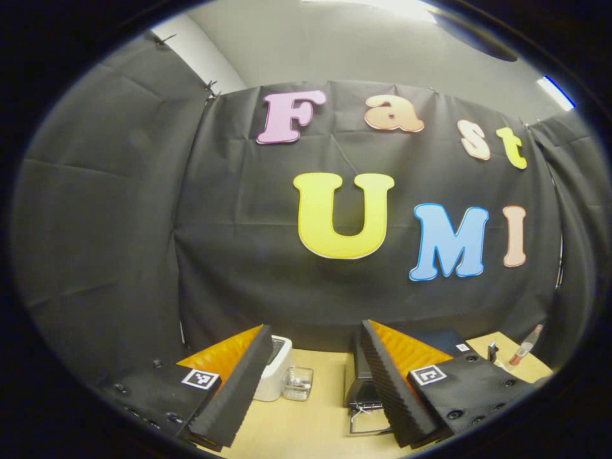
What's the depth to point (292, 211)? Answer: 70.9cm.
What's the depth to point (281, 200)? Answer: 71.9cm.
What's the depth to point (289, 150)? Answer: 73.7cm.
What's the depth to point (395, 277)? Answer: 64.0cm.
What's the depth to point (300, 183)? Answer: 71.4cm.
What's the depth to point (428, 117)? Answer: 63.3cm.
